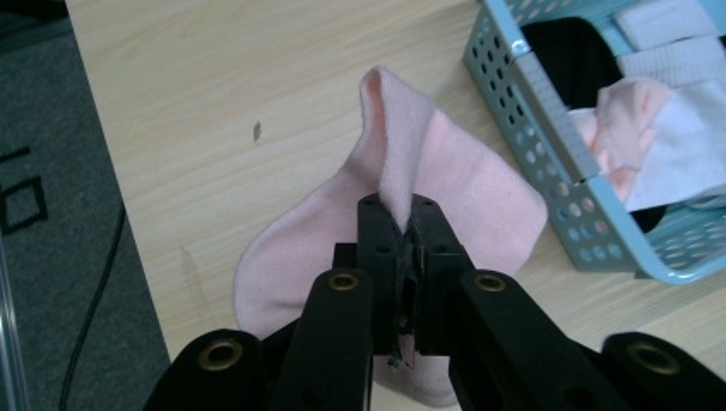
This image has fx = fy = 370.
- From this vantage point, how far off is the small dark fleck? A rough figure will do.
- Approximately 290 millimeters.
- How far into the scene is the table at <240, 95>, counting from the camera? A rough figure will do.
- Estimated at 297 millimeters.
- Give a pixel on the blue basket, and its distance along the optical axis in millimeters.
- <550, 139>, 209 millimeters
- Is a pink sock in the frame?
- Yes.
